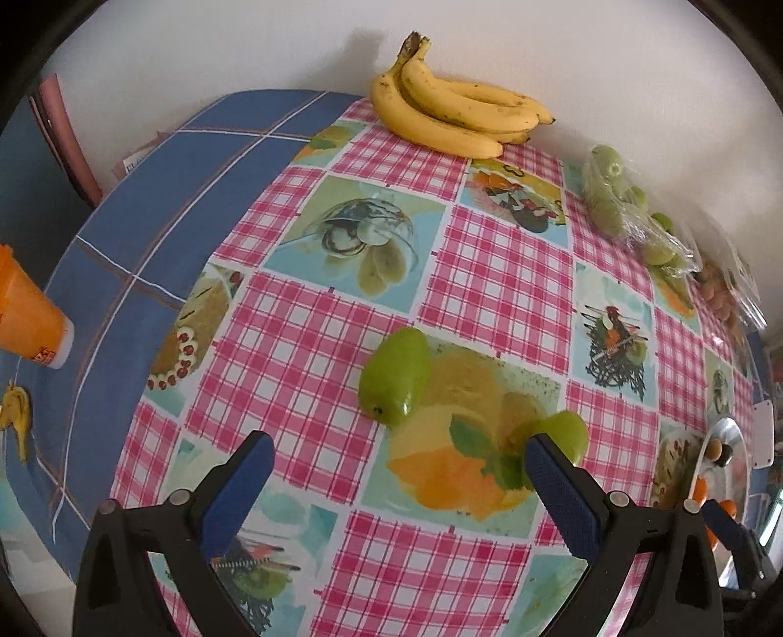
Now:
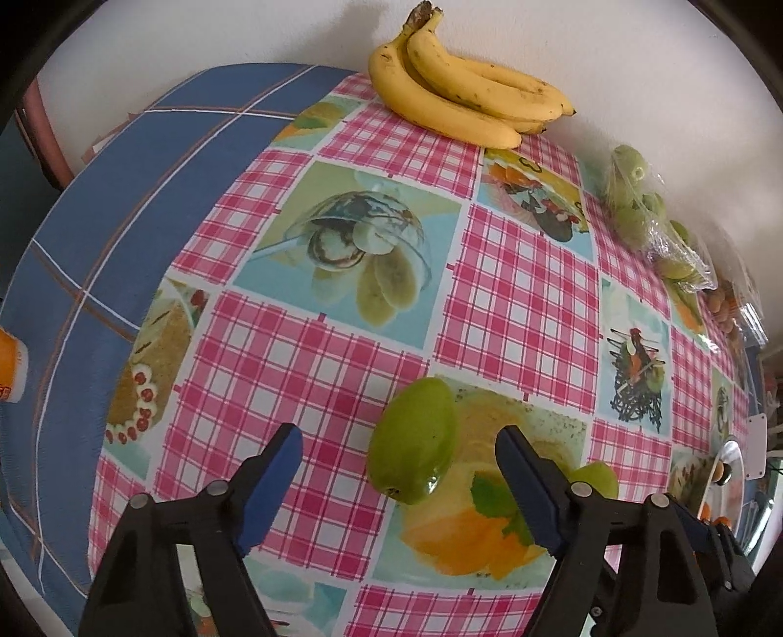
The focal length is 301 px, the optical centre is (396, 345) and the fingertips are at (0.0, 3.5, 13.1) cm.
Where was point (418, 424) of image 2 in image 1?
[396, 363]
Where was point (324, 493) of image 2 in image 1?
[325, 422]
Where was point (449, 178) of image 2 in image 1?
[436, 185]
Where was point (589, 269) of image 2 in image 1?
[564, 255]
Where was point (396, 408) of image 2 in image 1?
[381, 352]
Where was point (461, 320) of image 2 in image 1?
[442, 293]
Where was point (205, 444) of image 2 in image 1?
[234, 385]
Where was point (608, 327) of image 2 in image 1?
[582, 303]
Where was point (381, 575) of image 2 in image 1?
[369, 501]
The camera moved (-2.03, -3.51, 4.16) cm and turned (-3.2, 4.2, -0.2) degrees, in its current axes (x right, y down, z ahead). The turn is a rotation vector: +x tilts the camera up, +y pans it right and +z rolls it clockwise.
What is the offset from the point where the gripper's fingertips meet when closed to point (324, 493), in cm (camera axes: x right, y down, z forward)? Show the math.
Match in image 1: (325, 422)
Lens distortion: too large to triangulate
Depth by eye ≈ 13.1 cm
Right of the camera ≈ -3.5 cm
Down from the camera ≈ 7.2 cm
From the fingertips = (right, down, depth) - fingertips = (-3.5, 7.2, 13.1) - (0.0, 3.5, 13.1) = (-3.5, 3.7, 0.0) cm
Between the fingers? no
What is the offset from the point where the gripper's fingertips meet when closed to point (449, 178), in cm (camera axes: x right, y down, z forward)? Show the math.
Match in image 1: (436, 185)
Lens distortion: large, but it mostly cancels out here
With the camera's turn undone = (436, 185) rotated by (3.2, -4.2, 0.2) degrees = (415, 164)
Shift in x = 415 - 449 = -34 px
Pixels from centre = 415 - 396 = 19 px
Depth = (focal length * move right - pixels from centre * move ahead) / shift = (301 * (-2.03) - 19 * 4.16) / (-34) = (-611.03 - 79.04) / (-34) = -690.07 / (-34) = 20.3 cm
Right of the camera ≈ 4.0 cm
Down from the camera ≈ -12.8 cm
From the fingertips = (right, down, depth) - fingertips = (4.0, -12.8, 20.3) - (0.0, 3.5, 13.1) = (4.0, -16.3, 7.2) cm
Between the fingers? no
